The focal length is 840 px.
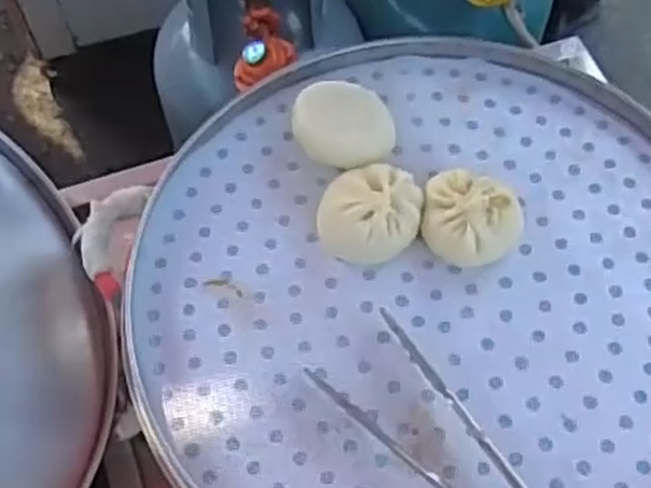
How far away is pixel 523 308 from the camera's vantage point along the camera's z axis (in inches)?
25.57

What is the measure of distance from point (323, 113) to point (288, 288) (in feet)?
0.478

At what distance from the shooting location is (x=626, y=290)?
2.142 ft

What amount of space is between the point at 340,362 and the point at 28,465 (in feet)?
0.838

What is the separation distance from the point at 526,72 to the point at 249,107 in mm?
247

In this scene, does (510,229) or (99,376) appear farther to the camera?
(99,376)

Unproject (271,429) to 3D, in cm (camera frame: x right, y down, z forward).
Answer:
(-3.9, 13.5, 60.5)

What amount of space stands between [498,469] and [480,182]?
0.221m

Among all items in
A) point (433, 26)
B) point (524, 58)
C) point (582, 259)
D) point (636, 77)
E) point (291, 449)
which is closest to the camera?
point (291, 449)

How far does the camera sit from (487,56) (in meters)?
0.760

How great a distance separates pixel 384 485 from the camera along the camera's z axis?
1.919 feet

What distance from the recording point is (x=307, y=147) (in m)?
0.690

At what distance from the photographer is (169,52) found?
1.218m

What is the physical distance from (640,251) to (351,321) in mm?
236

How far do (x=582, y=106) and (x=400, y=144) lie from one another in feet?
0.535

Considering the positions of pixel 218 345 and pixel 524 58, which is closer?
pixel 218 345

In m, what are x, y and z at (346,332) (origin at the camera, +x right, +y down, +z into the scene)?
(0.016, 0.068, 0.642)

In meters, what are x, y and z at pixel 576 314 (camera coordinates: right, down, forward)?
(0.193, 0.054, 0.645)

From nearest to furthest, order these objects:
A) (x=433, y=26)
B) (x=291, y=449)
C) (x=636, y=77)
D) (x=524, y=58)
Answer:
(x=291, y=449) → (x=524, y=58) → (x=433, y=26) → (x=636, y=77)

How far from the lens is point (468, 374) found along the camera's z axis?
62.4 centimetres

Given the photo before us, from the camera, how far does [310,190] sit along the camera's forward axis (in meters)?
0.702

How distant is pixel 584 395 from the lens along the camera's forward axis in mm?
614

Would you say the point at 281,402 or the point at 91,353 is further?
the point at 91,353
